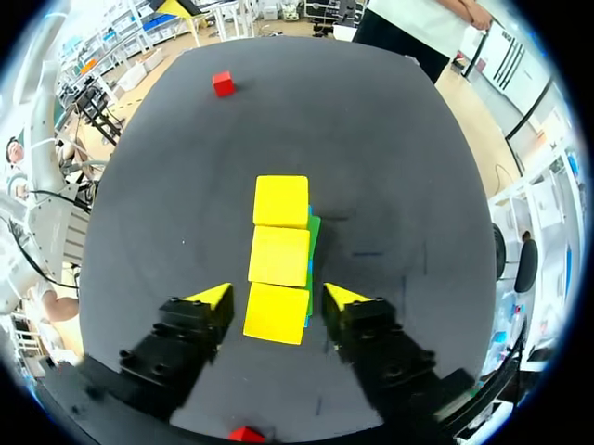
Which is closer to the camera if you compare the spot at pixel column 408, row 100 and the end yellow cube at column 276, row 316? Answer in JSON.
=> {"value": "end yellow cube at column 276, row 316"}
Tell me the distance from the viewpoint to the spot at pixel column 273, row 254. [inches] Answer in JSON.
=> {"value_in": 4.0}
Give me the direct distance from the spot at pixel column 376, row 179 to the end yellow cube at column 276, row 316. [inches] Answer in JSON.
=> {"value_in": 7.5}
please estimate depth for the spot at pixel column 206, row 129
[inches] Answer in JSON.
=> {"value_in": 9.6}
Guess how far the spot at pixel column 417, row 300 is from the lens. [inches] Answer in JSON.
=> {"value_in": 6.5}
If I drew a straight line from the spot at pixel column 206, row 129 to the spot at pixel column 408, row 100, how long would it be in inches? Answer in JSON.
=> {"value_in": 13.9}
I want to know how far the spot at pixel column 376, row 179 is from the camera. [inches] Answer in JSON.
=> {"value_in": 8.3}
